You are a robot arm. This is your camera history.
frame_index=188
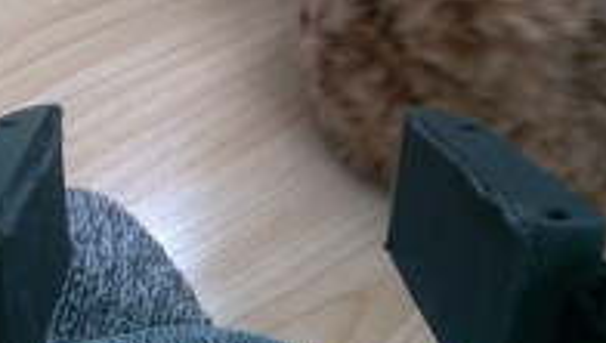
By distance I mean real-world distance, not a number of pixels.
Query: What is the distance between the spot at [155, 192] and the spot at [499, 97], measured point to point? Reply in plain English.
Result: The Euclidean distance from the spot at [155, 192] to the spot at [499, 97] measures 9.5 centimeters.
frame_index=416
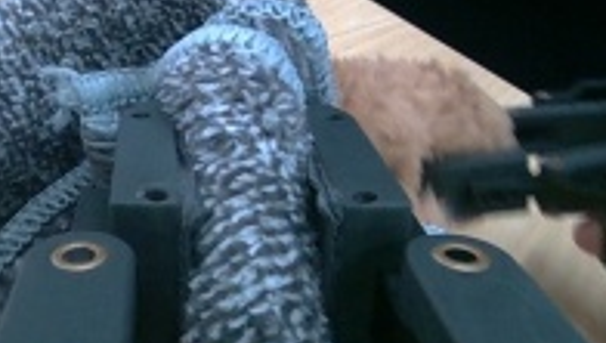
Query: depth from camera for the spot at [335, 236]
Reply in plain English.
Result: The camera sees the spot at [335, 236] at a depth of 8.5 centimeters.
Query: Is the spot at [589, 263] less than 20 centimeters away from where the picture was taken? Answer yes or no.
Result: No.
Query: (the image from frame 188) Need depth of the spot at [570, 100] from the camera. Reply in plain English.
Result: The estimated depth of the spot at [570, 100] from the camera is 18.6 centimeters.
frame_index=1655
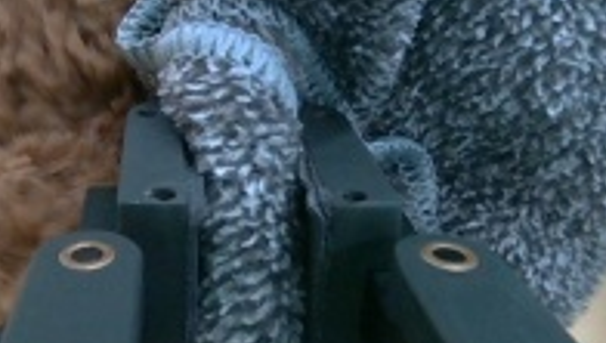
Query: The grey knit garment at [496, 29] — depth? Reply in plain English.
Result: From where the picture was taken, the grey knit garment at [496, 29] is about 10.6 centimeters away.
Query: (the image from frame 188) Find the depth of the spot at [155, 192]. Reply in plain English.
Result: The spot at [155, 192] lies at roughly 18.7 centimeters from the camera.
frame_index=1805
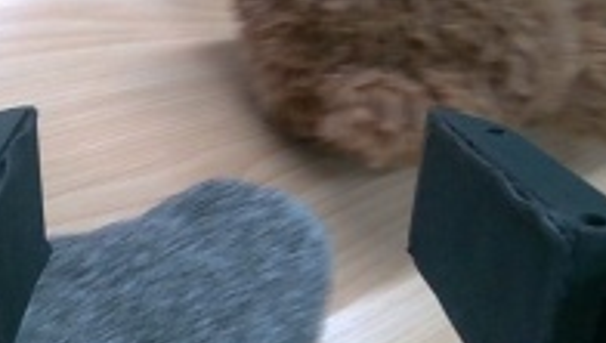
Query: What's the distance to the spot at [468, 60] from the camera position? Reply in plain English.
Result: Judging by eye, the spot at [468, 60] is 27.2 centimeters from the camera.
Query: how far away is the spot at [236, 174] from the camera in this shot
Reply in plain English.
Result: Judging by eye, the spot at [236, 174] is 27.9 centimeters from the camera.
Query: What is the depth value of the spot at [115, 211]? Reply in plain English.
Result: The spot at [115, 211] appears at a camera distance of 24.1 centimeters.
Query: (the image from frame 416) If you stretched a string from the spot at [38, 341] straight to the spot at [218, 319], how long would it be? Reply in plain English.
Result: The segment joining the spot at [38, 341] and the spot at [218, 319] has a length of 2.7 centimeters.
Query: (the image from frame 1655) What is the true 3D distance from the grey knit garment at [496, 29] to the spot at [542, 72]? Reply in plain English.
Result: The distance from the grey knit garment at [496, 29] to the spot at [542, 72] is 1.0 centimeters.
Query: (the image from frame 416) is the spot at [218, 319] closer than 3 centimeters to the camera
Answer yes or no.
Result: No.
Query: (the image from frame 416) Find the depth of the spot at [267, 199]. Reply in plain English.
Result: Measured from the camera, the spot at [267, 199] is 9.1 centimeters away.
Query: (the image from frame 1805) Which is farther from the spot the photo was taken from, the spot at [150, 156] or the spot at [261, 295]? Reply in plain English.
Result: Ranking the spot at [150, 156] and the spot at [261, 295] by depth, the farther comes out as the spot at [150, 156].
